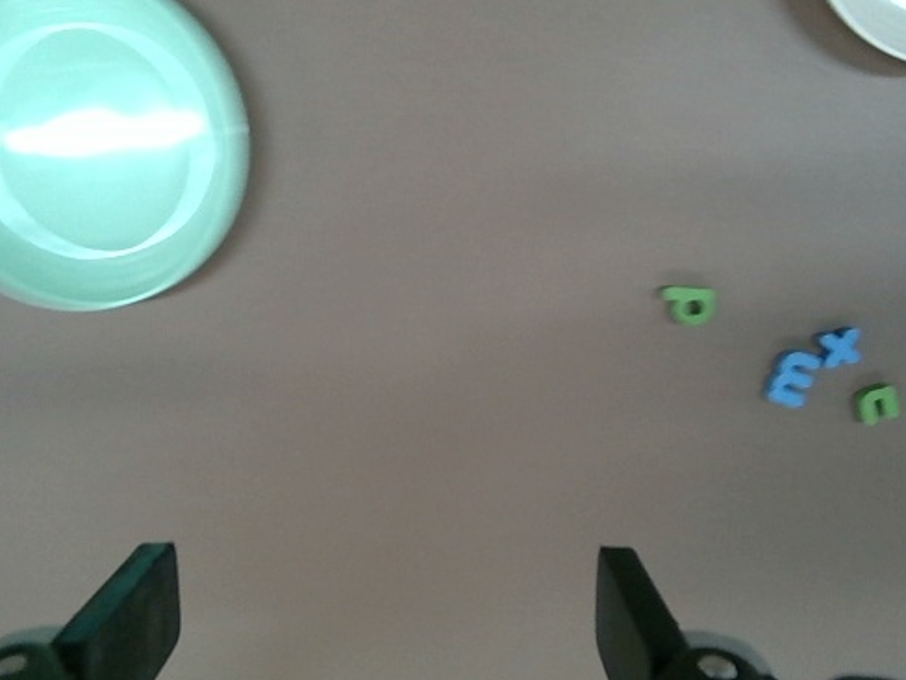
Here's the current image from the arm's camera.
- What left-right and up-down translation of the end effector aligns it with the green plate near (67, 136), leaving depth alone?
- Approximately 21.5cm to the left and 14.8cm up.
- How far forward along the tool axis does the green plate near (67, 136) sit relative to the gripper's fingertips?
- 28.9cm in the pointing direction.
